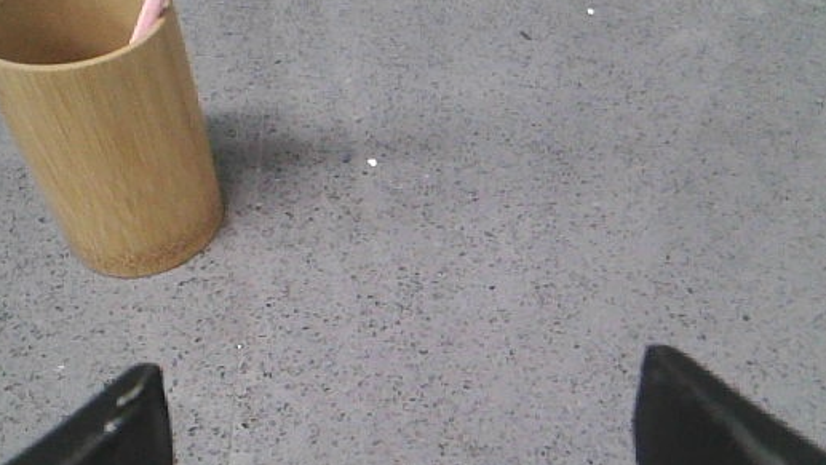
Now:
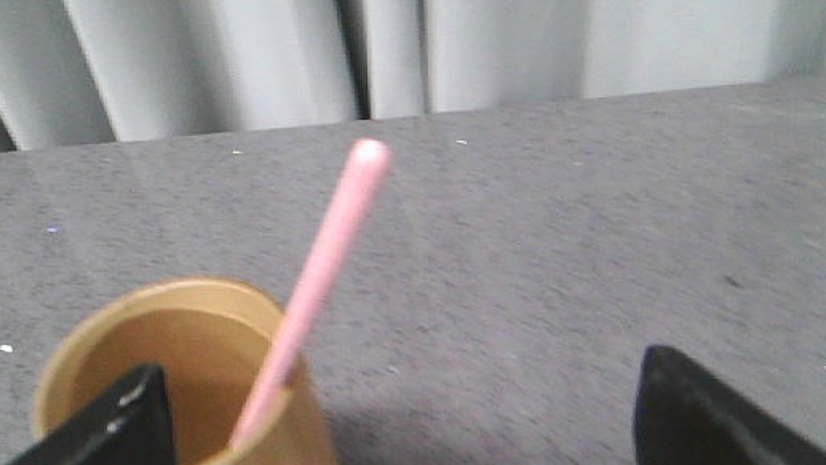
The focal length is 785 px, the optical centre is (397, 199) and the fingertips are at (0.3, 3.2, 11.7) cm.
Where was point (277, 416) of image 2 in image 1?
[155, 33]
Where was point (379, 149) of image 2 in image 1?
out of view
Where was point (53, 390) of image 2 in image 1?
out of view
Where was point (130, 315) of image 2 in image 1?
out of view
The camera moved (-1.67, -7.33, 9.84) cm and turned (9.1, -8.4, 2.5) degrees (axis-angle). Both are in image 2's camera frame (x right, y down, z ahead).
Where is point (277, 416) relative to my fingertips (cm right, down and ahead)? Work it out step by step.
In image 1: (155, 33)
Lens distortion: small
Without the rotation = (155, 33) rotated by (-9.1, 8.4, -2.5) degrees = (276, 171)
Disparity in y = 171 − 416 = -245 px
Pixels from centre = 171 − 199 = -28 px
Depth = (focal length × move down − pixels from centre × move ahead) / disparity = (785 × (-7.33) − (-28) × 9.84) / (-245) = (-5754.05 − (-275.52)) / (-245) = -5478.53 / (-245) = 22.4 cm
Right of the camera = (x − centre x) × depth / focal length = (277 − 397) × 22.4 / 785 = -3.4 cm
Down from the camera = (y − centre y) × depth / focal length = (416 − 199) × 22.4 / 785 = 6.2 cm
Offset = (right, down, depth) − fingertips = (-3.4, 6.2, 22.4) − (0.3, 3.2, 11.7) = (-3.7, 3.0, 10.7) cm
Would the fingertips close on that exact spot? no
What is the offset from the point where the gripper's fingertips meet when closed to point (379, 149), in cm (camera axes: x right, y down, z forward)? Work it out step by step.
In image 1: out of view, so can't triangulate
Depth ≈ 17.4 cm
Right of the camera = (x − centre x) × depth / focal length = (379 − 397) × 17.4 / 785 = -0.4 cm
Down from the camera = (y − centre y) × depth / focal length = (149 − 199) × 17.4 / 785 = -1.1 cm
Offset = (right, down, depth) − fingertips = (-0.4, -1.1, 17.4) − (0.3, 3.2, 11.7) = (-0.7, -4.3, 5.7) cm
Would the fingertips close on that exact spot? no
